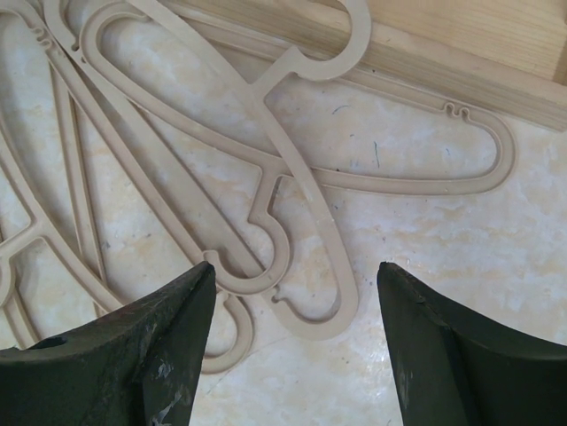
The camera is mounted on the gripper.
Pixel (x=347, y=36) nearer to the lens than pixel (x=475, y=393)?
nope

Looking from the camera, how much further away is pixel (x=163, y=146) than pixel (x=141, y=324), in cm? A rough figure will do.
29

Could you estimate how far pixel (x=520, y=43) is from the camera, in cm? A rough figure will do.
34

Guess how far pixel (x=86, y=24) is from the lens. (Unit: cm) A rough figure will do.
39

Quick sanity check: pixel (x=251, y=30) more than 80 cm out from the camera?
nope

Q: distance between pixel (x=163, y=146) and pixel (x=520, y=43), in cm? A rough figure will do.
35

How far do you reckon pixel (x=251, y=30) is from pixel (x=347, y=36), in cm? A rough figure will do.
10

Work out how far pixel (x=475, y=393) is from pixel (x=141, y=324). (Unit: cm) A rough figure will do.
7

